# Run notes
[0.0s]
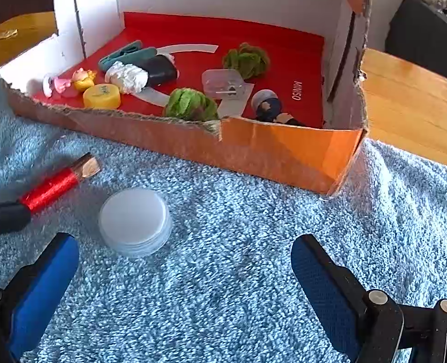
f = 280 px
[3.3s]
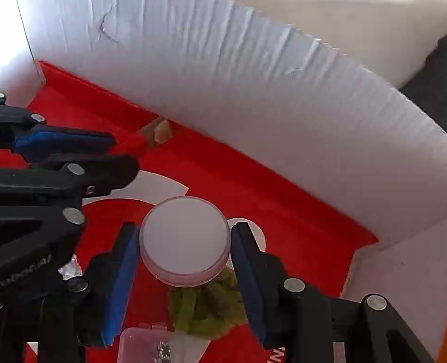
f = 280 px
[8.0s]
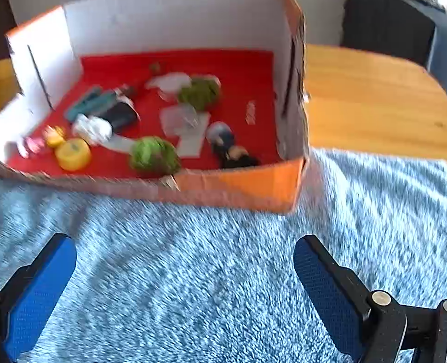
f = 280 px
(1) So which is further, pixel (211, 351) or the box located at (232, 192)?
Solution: the box located at (232, 192)
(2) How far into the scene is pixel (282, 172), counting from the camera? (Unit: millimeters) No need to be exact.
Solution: 166 mm
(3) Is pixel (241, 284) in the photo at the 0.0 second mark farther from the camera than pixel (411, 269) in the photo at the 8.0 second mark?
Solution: no
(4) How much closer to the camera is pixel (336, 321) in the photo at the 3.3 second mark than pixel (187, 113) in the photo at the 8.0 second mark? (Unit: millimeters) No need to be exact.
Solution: 198 mm
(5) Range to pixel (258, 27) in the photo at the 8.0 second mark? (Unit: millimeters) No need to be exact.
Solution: 265 mm
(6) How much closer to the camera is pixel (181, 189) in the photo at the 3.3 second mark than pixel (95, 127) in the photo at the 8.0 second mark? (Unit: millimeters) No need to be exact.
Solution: 71 mm
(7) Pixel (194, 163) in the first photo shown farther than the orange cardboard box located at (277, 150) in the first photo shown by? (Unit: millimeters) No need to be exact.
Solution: 35 mm
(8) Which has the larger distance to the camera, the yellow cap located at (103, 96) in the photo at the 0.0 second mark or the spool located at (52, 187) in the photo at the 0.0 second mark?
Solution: the yellow cap
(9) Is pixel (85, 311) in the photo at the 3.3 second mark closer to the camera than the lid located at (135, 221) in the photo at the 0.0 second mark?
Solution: yes
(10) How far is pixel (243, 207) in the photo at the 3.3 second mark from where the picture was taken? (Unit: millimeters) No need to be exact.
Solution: 174 mm
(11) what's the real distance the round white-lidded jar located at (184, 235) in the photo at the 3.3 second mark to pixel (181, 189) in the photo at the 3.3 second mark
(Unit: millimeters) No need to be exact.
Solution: 61 mm
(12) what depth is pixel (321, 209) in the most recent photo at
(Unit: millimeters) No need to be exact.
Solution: 196 mm
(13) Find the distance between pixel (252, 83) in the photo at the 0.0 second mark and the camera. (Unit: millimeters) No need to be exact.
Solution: 230 mm
